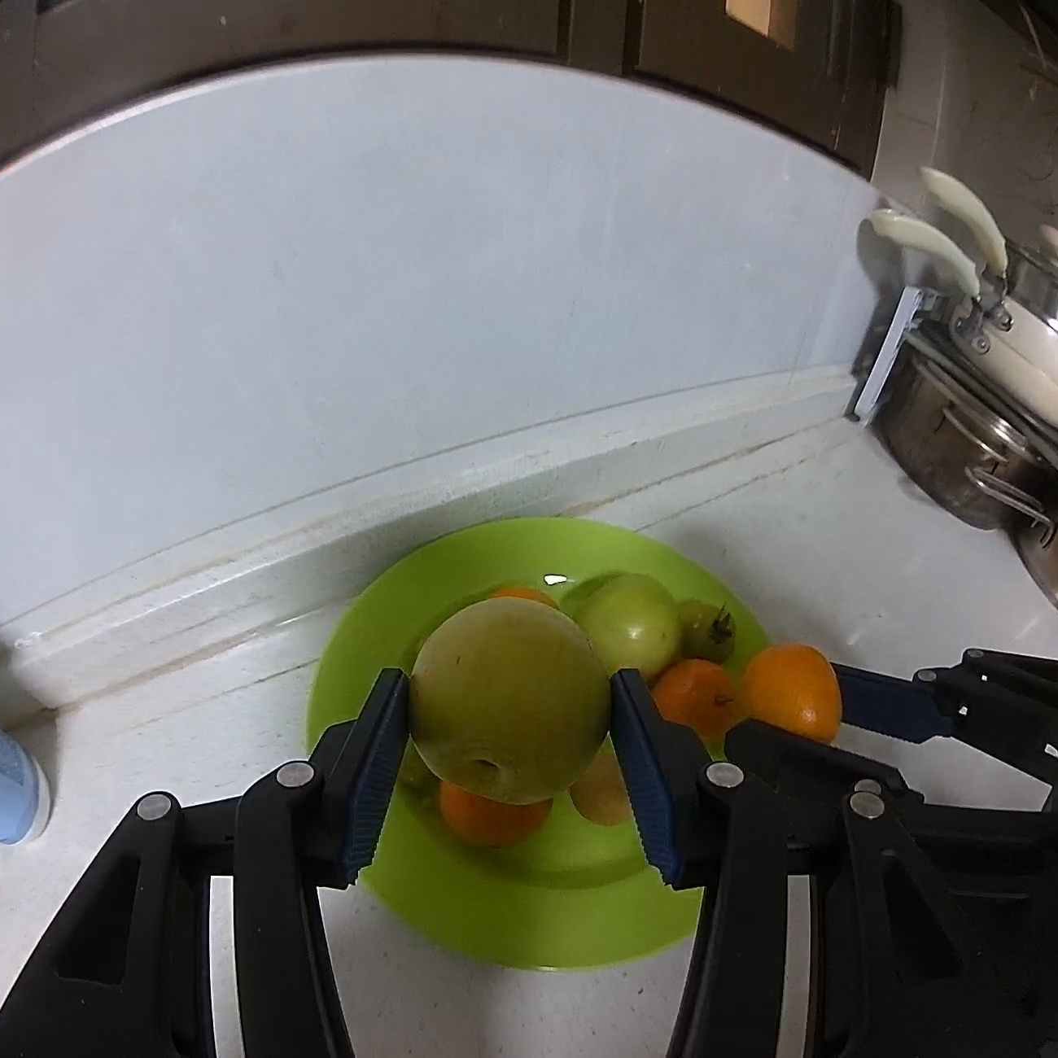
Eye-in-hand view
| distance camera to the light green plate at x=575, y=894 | 15.6 centimeters |
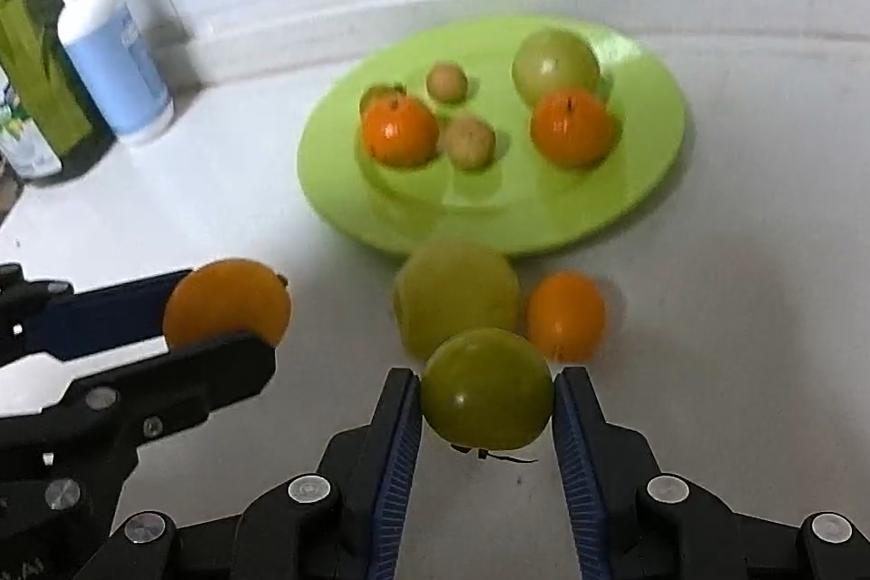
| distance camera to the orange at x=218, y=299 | 12.9 centimeters |
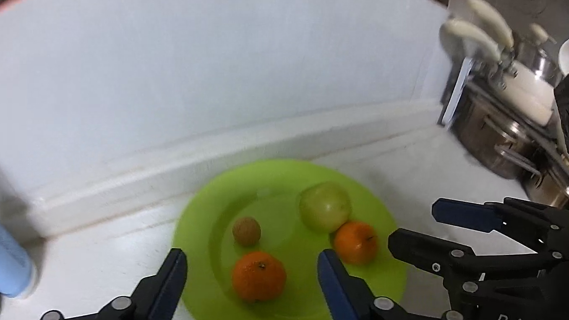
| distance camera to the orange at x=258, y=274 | 17.9 centimeters |
